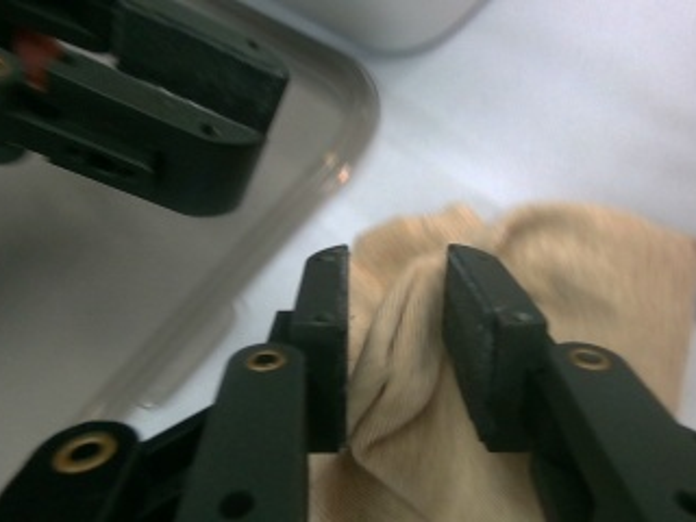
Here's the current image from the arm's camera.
the beige sock seen at 564,272 depth value: 91 mm
the spot at pixel 164,109 depth value: 89 mm
the spot at pixel 483,264 vs the spot at pixel 486,112 farther: the spot at pixel 486,112
